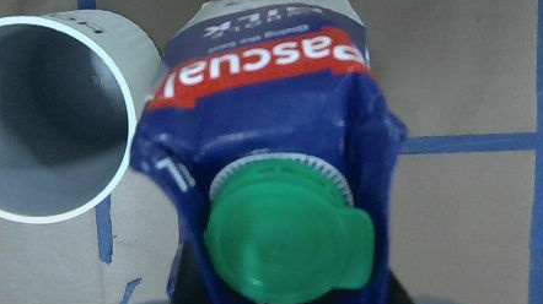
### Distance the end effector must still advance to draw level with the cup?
151mm along the approach axis.

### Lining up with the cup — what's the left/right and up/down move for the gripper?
Adjust 125mm to the left and 20mm up.

